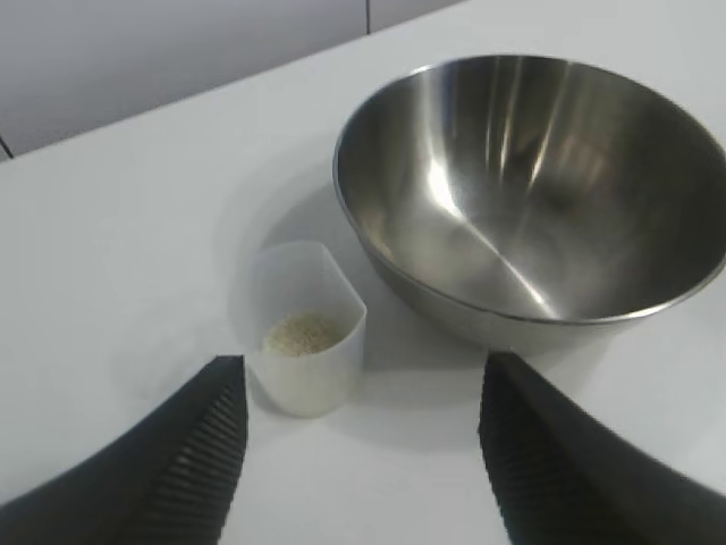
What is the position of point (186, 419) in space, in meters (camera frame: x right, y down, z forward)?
(-0.029, 0.025, 0.091)

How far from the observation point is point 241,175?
460 mm

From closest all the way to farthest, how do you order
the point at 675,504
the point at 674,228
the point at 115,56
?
the point at 675,504, the point at 674,228, the point at 115,56

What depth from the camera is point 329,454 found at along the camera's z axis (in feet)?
1.02

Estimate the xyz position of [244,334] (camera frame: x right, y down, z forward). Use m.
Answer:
(-0.078, 0.048, 0.364)

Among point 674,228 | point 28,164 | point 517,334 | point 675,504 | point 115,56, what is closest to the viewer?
point 675,504

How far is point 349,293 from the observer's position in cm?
36.9

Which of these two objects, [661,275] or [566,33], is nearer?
[661,275]

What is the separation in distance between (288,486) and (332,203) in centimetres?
20.7

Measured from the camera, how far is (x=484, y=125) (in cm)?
40.4

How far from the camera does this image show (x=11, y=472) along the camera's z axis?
315 mm

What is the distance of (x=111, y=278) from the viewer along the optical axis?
398mm

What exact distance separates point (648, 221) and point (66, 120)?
1.763 ft

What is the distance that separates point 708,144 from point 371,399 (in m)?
0.23

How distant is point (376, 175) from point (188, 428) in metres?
0.30

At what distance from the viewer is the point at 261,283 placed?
370mm

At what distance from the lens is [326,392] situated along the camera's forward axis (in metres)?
0.31

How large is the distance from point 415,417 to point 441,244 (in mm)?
124

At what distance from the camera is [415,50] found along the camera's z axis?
0.56 m

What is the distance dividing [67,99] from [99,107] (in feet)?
0.10

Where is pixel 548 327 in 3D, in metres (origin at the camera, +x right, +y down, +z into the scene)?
(0.079, 0.031, 0.261)

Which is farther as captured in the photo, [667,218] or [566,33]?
[566,33]

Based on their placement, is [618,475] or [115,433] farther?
[115,433]
